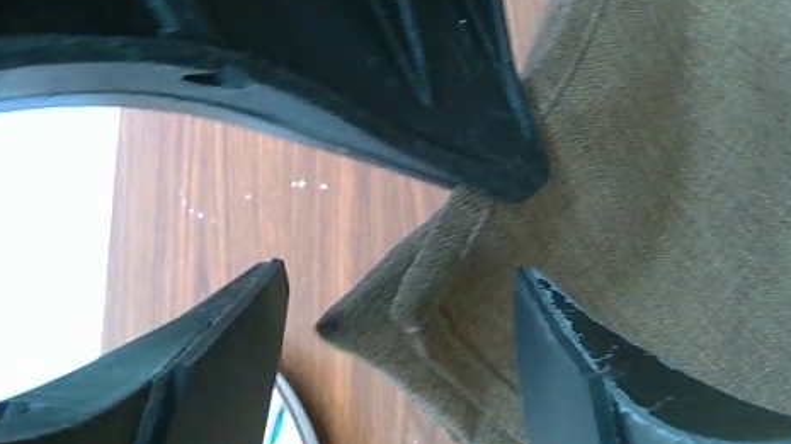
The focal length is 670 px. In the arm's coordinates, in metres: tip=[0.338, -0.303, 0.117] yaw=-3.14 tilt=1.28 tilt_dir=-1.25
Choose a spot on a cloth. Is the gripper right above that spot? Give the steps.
Cloth: at (749, 75)
Where the gripper would land: (399, 283)
Offset right in the picture ≈ 0.051 m
Offset up in the picture ≈ 0.064 m
Picture right, in the arm's axes = (cos(yaw), sin(yaw)) = (cos(-3.14), sin(-3.14)) = (-1.000, -0.002)
Picture up, in the arm's axes = (-sin(yaw), cos(yaw)) = (0.002, -1.000)
Move = offset right × picture right + offset up × picture up = 0.051 × (-1.000, -0.002) + 0.064 × (0.002, -1.000) = (-0.051, -0.064) m
New position = tip + move = (0.338, -0.303) + (-0.051, -0.064) = (0.287, -0.367) m
Length of the move = √((-0.051)² + (-0.064)²) = 0.082 m
Lined up (within 0.02 m)? 0.082 ≥ 0.02, so no
